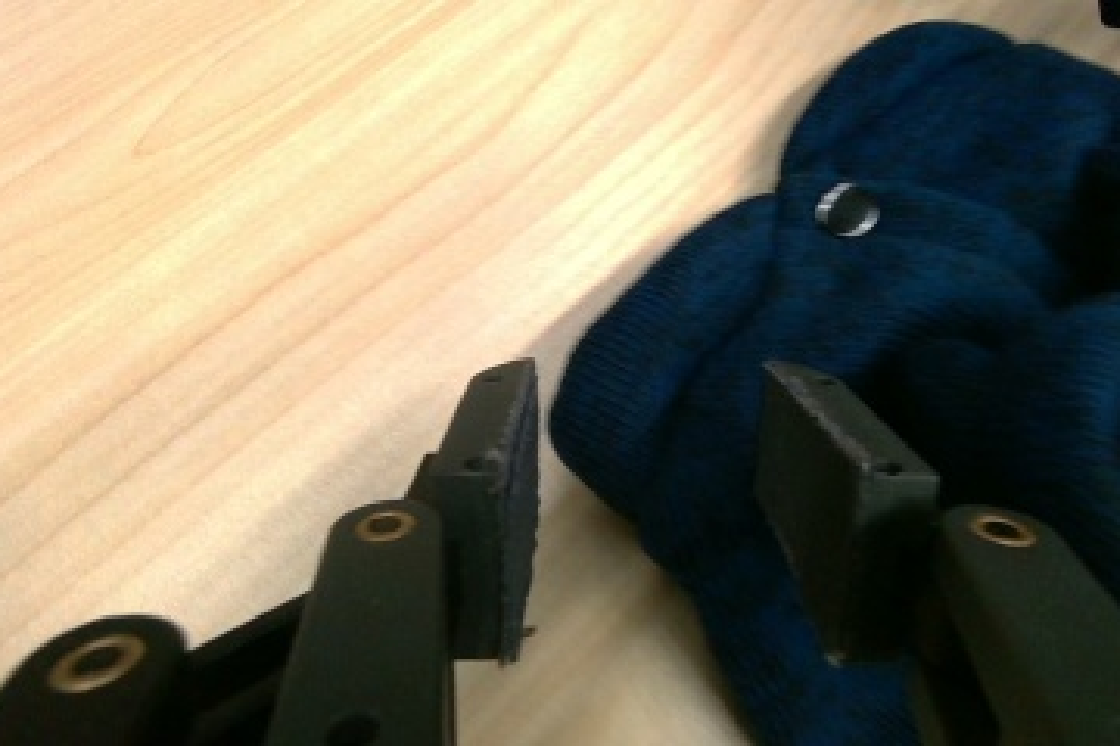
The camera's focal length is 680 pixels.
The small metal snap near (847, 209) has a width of 1.3 centimetres.
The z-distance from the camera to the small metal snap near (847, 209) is 14.3 centimetres.
